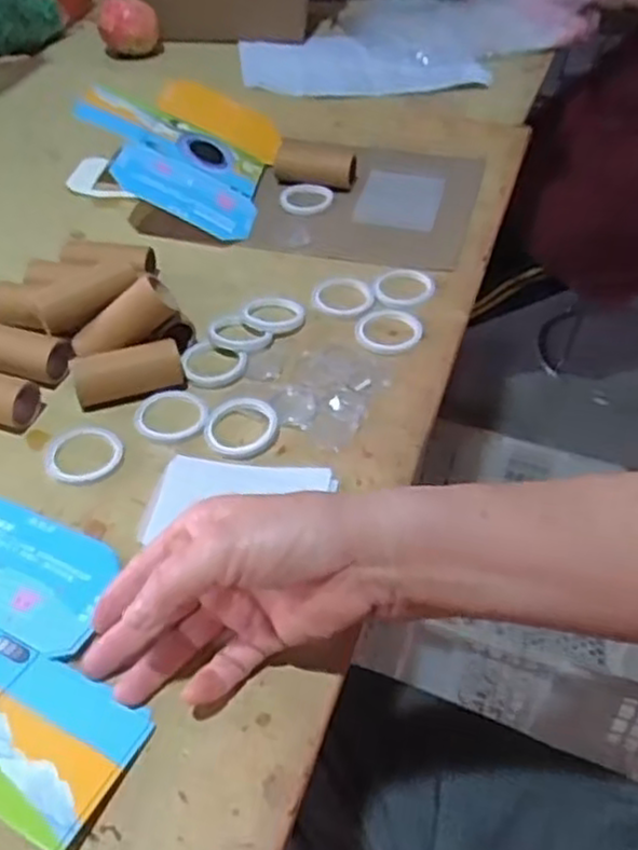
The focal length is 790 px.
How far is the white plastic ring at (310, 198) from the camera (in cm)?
71.6
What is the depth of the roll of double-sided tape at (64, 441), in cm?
50.0
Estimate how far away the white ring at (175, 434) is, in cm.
52.4
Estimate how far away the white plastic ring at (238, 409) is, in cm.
51.0
